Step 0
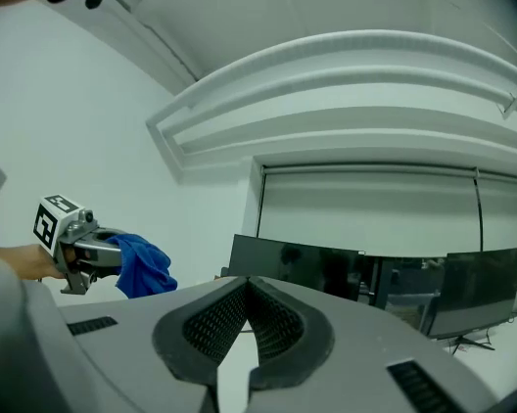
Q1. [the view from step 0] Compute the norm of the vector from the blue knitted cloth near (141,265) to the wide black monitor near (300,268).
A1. roughly 60.2cm

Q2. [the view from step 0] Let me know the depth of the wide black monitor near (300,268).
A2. roughly 61.5cm

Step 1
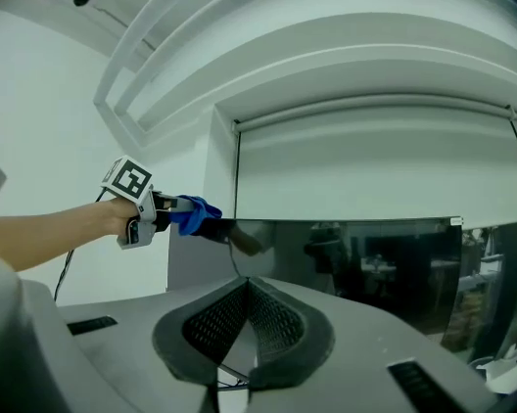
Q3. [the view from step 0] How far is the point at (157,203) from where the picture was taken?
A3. roughly 118.8cm

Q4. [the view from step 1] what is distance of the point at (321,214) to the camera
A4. roughly 58.1cm

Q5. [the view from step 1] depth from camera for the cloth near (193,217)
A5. roughly 32.4cm

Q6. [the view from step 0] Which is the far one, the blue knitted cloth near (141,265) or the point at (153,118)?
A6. the point at (153,118)

